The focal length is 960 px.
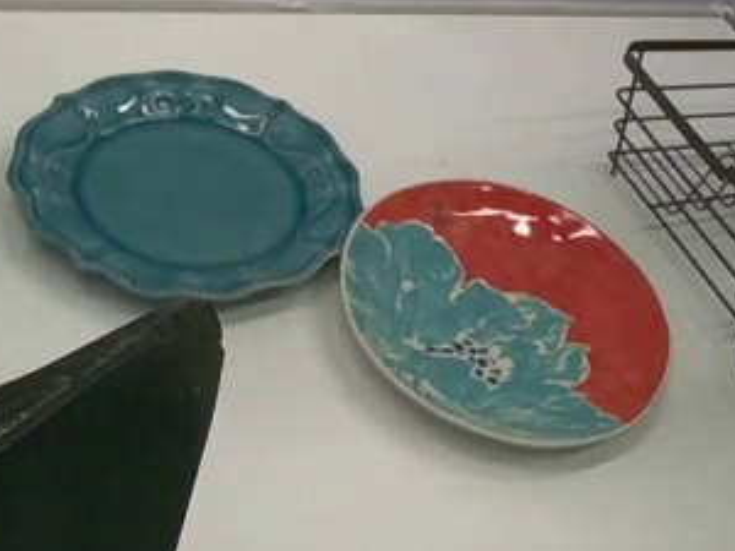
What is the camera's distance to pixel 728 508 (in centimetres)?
54.3

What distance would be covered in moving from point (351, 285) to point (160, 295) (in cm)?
10.5

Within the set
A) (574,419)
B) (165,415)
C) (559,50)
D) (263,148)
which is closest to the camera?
(165,415)

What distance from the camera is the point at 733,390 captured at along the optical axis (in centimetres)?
60.9

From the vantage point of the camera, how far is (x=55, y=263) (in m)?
0.560

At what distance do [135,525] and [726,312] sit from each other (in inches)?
23.81

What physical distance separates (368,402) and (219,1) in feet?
1.309

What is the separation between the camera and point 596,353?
1.937ft

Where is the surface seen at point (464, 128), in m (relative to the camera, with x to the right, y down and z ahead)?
(0.076, -0.114, 0.739)

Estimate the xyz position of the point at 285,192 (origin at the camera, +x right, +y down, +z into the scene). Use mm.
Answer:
(-51, -54, 632)

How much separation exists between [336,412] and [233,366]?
0.199 ft

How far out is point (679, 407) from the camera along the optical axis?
589 millimetres

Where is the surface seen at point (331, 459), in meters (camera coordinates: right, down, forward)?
(-0.016, 0.094, 0.512)

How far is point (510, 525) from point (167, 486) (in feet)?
1.302

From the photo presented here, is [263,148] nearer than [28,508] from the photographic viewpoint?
No

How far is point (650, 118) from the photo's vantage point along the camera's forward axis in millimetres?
776

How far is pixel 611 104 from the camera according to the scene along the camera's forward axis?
818mm

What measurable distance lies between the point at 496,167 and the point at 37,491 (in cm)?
63.5

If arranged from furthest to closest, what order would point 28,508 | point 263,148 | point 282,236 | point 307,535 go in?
1. point 263,148
2. point 282,236
3. point 307,535
4. point 28,508

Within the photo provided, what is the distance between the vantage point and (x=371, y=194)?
660mm

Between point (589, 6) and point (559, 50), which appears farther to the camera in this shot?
point (589, 6)

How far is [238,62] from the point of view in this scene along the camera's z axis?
0.732 m

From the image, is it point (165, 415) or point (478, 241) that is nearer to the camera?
point (165, 415)
